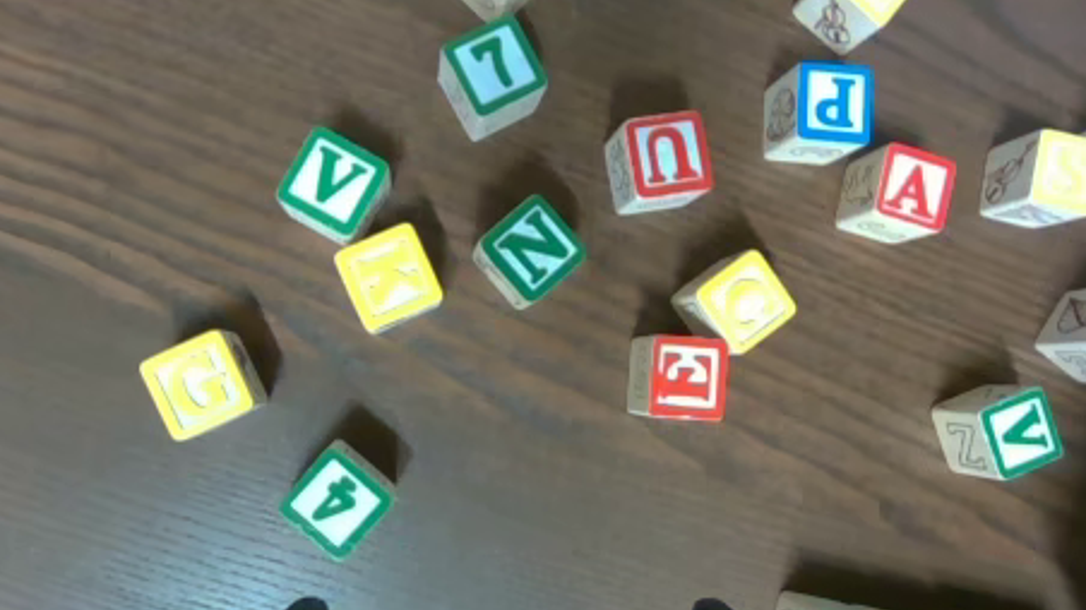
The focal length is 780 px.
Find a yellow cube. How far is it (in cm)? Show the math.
Pixel: (385, 267)
Edges: (371, 239), (407, 318)
Apparent size = sqrt((407 - 371)^2 + (318 - 239)^2) = 87 px
True size: about 3.0 cm
Depth = focal length * true size / apparent size = 780 * 3.0 / 87 = 26.9 cm
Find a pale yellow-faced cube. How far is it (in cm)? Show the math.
Pixel: (731, 303)
Edges: (696, 333), (775, 274)
Apparent size = sqrt((775 - 696)^2 + (333 - 274)^2) = 99 px
True size: about 3.6 cm
Depth = focal length * true size / apparent size = 780 * 3.6 / 99 = 28.4 cm
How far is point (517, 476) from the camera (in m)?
0.31
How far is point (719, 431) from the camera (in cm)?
32.1
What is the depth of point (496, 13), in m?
0.30
